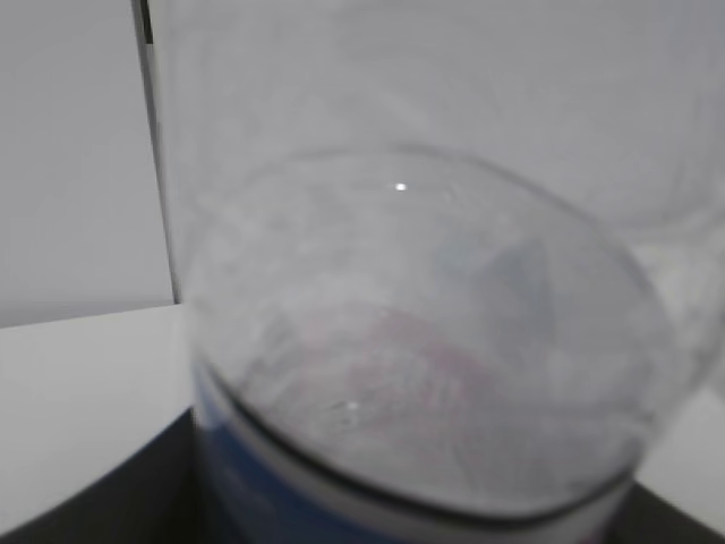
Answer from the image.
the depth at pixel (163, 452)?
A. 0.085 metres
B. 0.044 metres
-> A. 0.085 metres
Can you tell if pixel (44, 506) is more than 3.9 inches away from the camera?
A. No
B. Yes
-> B. Yes
